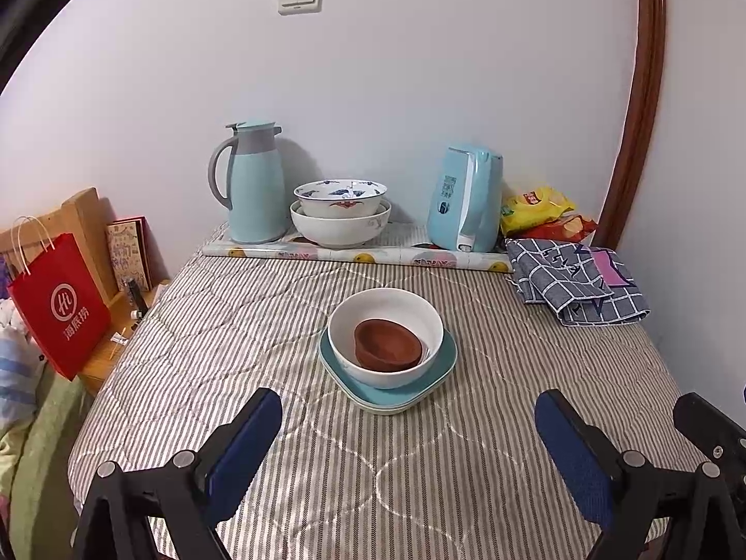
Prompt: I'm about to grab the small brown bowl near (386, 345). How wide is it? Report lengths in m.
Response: about 0.073 m

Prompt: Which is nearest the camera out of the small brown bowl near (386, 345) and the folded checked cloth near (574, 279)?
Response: the small brown bowl

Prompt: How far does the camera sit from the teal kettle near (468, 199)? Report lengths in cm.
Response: about 53.1 cm

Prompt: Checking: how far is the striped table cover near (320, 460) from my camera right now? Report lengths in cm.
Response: about 28.0 cm

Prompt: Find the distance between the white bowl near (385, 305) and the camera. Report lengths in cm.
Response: about 37.4 cm

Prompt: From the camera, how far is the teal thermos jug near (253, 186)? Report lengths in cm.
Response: about 51.6 cm

